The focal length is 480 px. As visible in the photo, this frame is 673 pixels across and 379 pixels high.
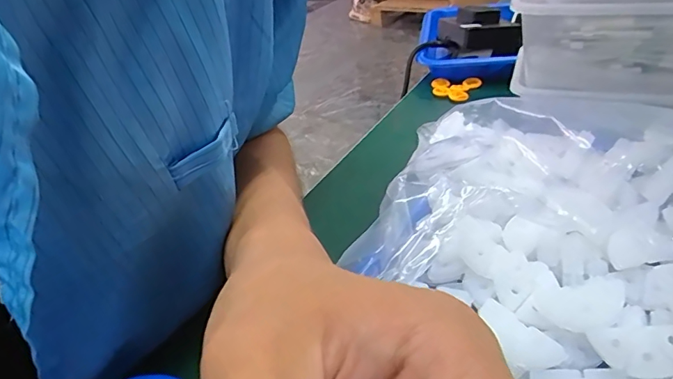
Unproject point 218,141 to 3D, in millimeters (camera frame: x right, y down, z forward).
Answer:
(-50, -21, 205)

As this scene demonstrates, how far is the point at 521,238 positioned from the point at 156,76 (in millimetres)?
189

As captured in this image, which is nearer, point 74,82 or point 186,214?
point 74,82

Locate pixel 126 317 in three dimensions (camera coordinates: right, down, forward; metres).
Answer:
(-0.090, 0.055, 0.210)

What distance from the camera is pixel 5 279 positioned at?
0.157m

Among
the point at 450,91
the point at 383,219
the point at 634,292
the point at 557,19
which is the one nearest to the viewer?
the point at 634,292

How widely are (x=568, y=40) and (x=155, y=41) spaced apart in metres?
0.256

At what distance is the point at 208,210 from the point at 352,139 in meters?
1.707

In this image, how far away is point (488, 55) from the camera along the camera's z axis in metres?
0.496

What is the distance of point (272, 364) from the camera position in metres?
0.102

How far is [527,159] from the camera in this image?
0.269 m

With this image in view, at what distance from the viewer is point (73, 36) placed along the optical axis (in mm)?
164

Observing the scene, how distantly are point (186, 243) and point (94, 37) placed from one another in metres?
0.094

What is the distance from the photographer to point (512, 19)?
59.4cm

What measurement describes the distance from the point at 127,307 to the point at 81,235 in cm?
4.1

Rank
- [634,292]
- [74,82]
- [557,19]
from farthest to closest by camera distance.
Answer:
[557,19] → [634,292] → [74,82]

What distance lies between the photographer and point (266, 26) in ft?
0.783

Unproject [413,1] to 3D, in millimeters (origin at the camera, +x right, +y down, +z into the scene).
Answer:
(449, -1098, 2753)

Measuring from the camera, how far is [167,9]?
178mm

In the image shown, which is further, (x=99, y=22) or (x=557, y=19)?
(x=557, y=19)

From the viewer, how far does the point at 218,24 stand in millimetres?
194

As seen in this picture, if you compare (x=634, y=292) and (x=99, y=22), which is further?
(x=634, y=292)

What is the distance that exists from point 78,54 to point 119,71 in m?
0.014
